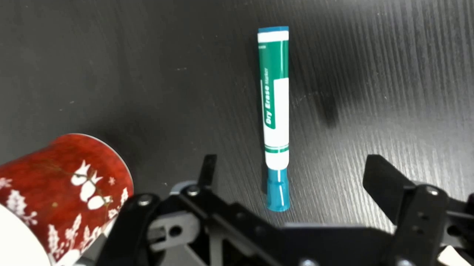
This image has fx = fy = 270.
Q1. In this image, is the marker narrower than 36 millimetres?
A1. Yes.

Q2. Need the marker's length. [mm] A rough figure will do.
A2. 135

